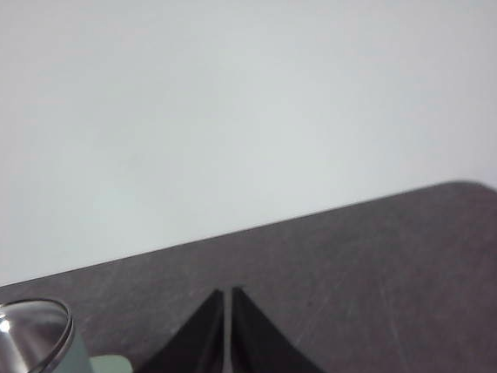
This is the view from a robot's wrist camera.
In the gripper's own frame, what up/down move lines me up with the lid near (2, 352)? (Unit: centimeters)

The TCP, moving up or down in the tool frame to center on the lid near (2, 352), needs to go 18.3 centimeters down.

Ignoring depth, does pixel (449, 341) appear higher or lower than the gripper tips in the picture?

Pixel (449, 341) is lower in the picture.

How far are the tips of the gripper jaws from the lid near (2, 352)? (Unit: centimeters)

Measured at the fingertips, my distance to the lid near (2, 352) is 33.3 centimeters.

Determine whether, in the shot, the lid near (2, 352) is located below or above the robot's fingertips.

In the shot, the lid near (2, 352) is below the robot's fingertips.

